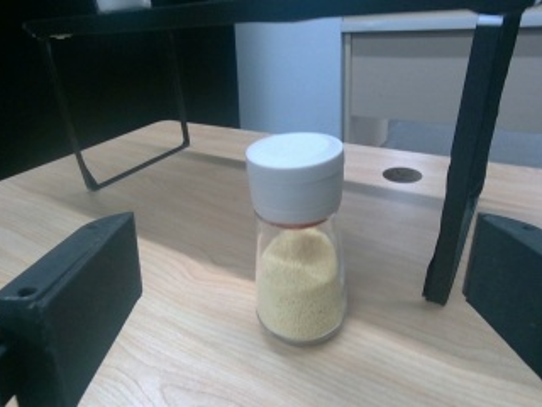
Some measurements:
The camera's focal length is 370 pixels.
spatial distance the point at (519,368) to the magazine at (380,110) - No magazine in this image.
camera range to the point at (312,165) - 8.7 inches.
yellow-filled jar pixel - (300,246)
